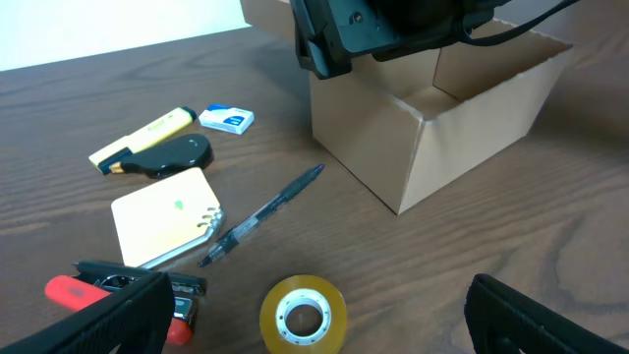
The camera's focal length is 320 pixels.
Input: How far should I advance the hand so its fingertips are level with the tape roll located at column 300, row 290 (cm)? Just the number.
Output: 8.8
Input: In the gripper's frame, what is the left/right and up/down move toward the tape roll located at column 300, row 290 (cm)? Just the number. Positive means right and down.
Output: (-1.1, 9.0)
Input: how far in front of the tool tip is the yellow highlighter located at column 136, row 142, along the approach
Answer in cm. Just the number.
Output: 24.2
Input: How far would my fingertips travel in a straight line to get to the pen located at column 228, row 241 (cm)? Just the number.
Output: 17.4
